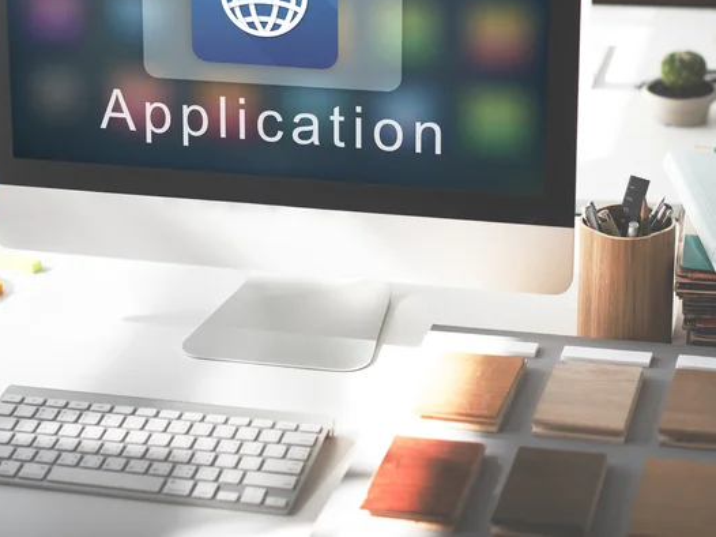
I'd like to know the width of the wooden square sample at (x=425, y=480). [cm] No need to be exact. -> ~7 cm.
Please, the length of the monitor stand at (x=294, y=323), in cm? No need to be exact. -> ~18 cm.
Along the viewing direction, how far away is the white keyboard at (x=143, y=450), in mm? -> ~1674 mm.
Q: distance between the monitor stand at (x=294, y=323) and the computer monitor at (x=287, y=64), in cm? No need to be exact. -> ~25 cm.
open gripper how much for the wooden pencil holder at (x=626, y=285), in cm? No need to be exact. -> ~8 cm.
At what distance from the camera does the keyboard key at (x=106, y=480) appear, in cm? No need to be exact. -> ~164 cm.
